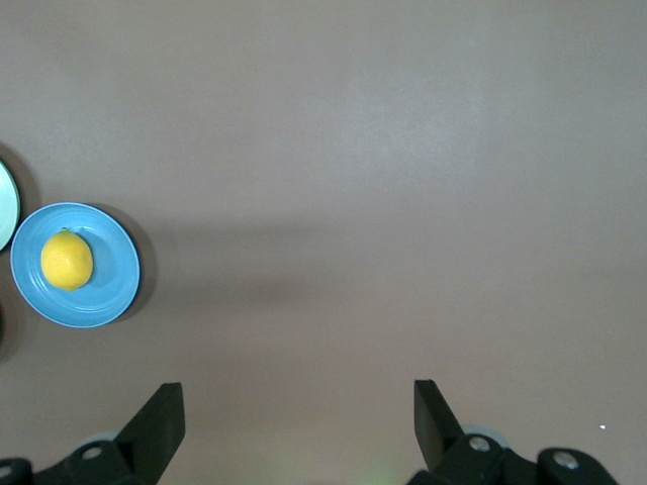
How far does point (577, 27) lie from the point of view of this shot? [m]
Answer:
0.545 m.
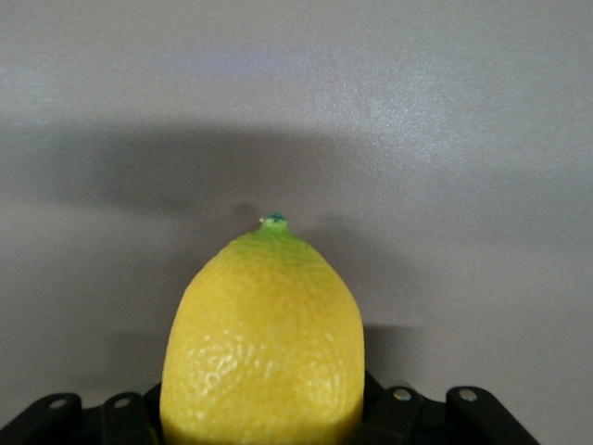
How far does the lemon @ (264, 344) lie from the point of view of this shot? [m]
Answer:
0.089 m.
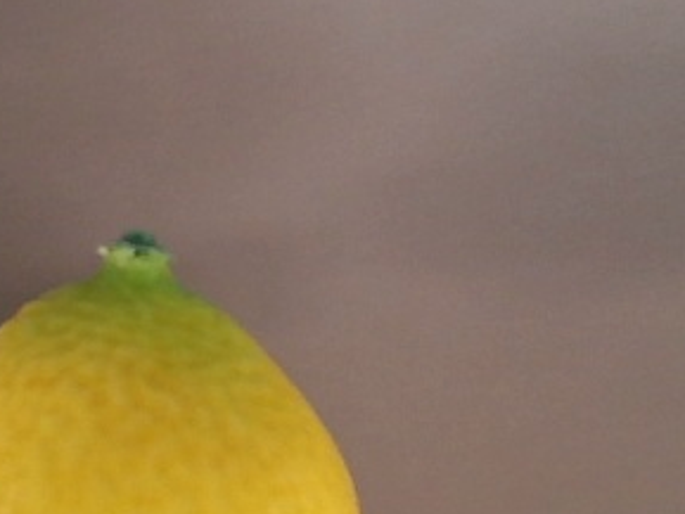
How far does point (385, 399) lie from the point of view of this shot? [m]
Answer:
0.336 m.
